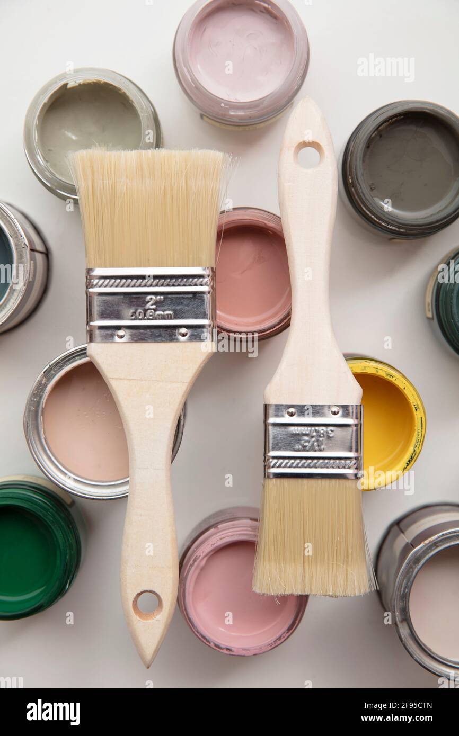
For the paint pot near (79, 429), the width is 6.2 centimeters.
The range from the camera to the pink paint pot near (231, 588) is 32.4 centimeters.
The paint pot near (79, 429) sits 32.3 centimeters from the camera.
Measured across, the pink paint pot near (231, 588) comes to 5.0 centimeters.
